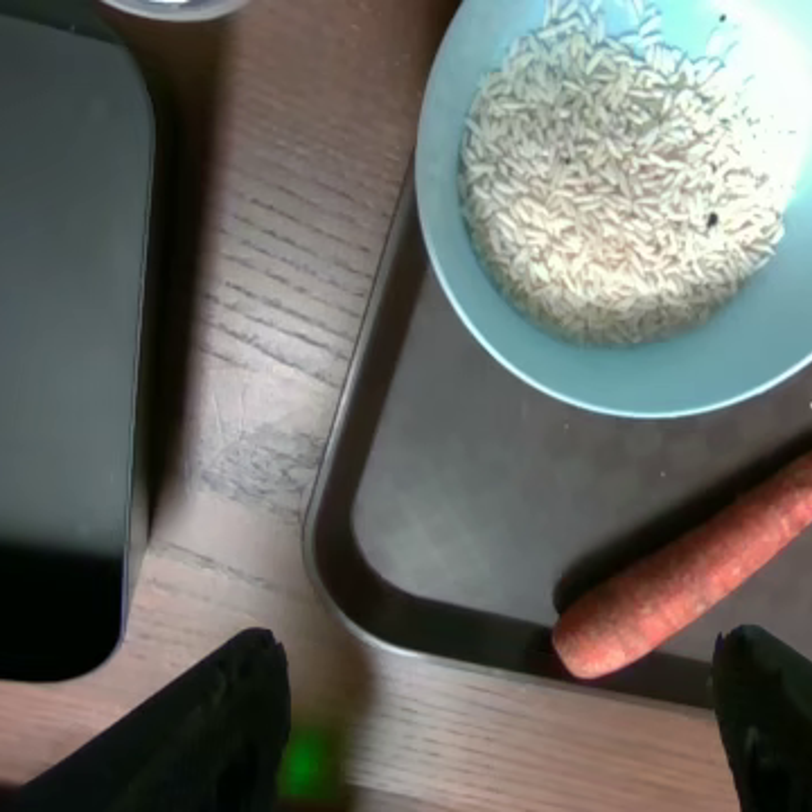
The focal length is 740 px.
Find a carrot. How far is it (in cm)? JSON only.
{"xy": [677, 583], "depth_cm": 24.2}
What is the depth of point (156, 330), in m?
0.218
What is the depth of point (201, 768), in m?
0.074
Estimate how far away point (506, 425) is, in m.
0.238
